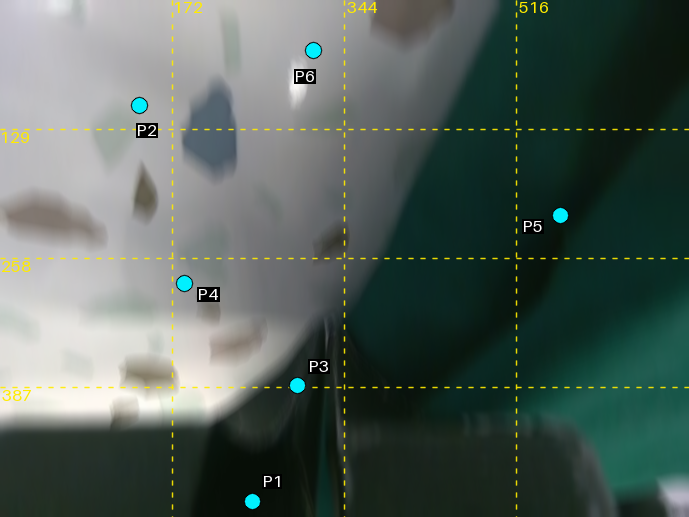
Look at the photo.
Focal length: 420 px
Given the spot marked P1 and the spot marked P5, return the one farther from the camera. spot marked P5
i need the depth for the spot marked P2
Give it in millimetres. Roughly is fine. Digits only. 86
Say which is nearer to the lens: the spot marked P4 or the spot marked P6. spot marked P6
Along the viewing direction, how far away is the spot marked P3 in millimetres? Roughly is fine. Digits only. 92
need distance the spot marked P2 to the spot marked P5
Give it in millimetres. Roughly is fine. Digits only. 105
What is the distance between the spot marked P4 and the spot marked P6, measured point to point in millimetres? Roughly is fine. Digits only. 75
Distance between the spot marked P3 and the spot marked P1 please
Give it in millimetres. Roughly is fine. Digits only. 46
